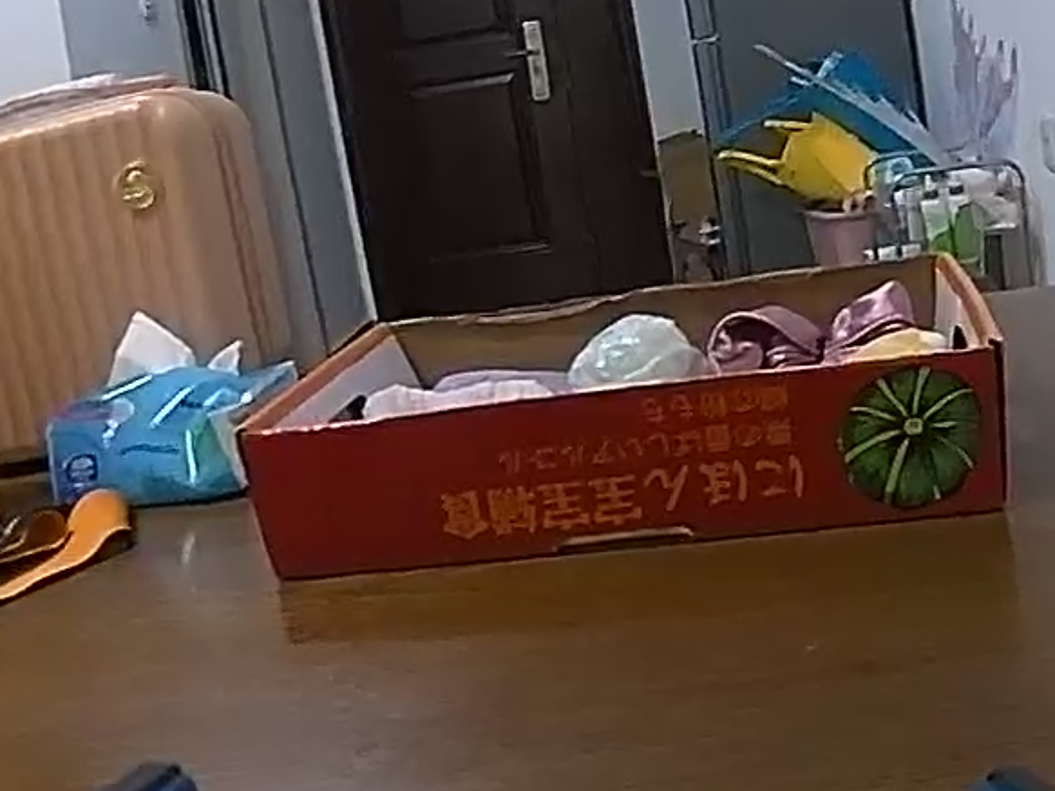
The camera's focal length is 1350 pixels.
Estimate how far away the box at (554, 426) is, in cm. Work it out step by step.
Physical size: about 32.0 cm
Endpoints: (242, 457), (1004, 382)
Size in the image = sqrt((1004 - 242)^2 + (457 - 382)^2) = 766 px
Depth = focal length * physical size / size in the image = 1350 * 32.0 / 766 = 56.4 cm
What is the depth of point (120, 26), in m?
3.156
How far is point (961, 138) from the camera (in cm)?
279.3
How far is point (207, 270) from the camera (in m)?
0.839
